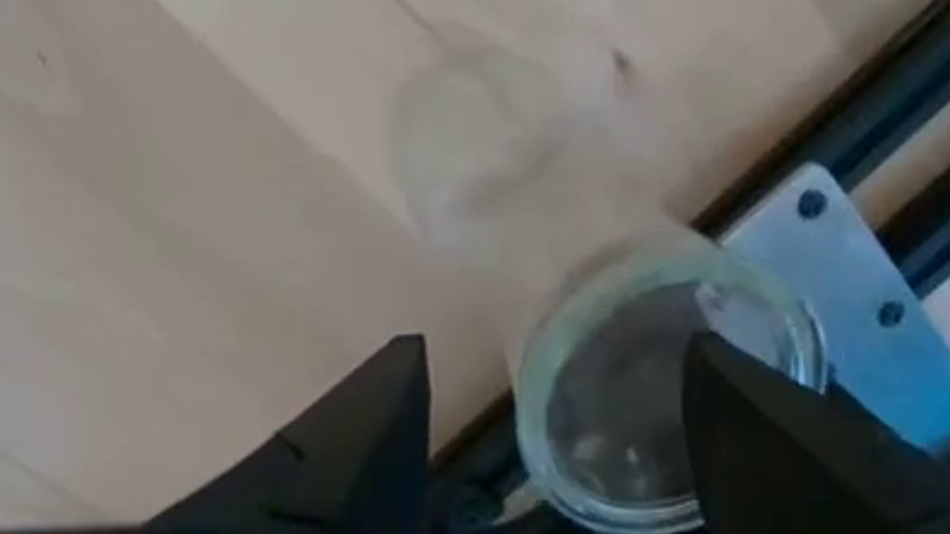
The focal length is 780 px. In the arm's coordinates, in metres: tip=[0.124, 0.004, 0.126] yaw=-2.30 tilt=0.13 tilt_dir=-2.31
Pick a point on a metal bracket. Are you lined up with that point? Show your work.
Metal bracket: at (847, 277)
Where the gripper would land: (471, 144)
Error right in the image ~ 0.120 m
Error up in the image ~ -0.044 m
Image right, in the arm's axes = (cos(yaw), sin(yaw)) = (cos(-2.30), sin(-2.30)) = (-0.666, -0.746)
Image up, in the arm's axes = (-sin(yaw), cos(yaw)) = (0.746, -0.666)
Move = error right * image right + error up * image up = 0.120 * (-0.666, -0.746) + (-0.044) * (0.746, -0.666) = (-0.113, -0.060) m
Goal = tip + move = (0.124, 0.004) + (-0.113, -0.060) = (0.011, -0.056) m
Distance to move = sqrt((-0.113)**2 + (-0.060)**2) = 0.128 m
Lined up (within 0.02 m)? 0.128 >= 0.02, so no
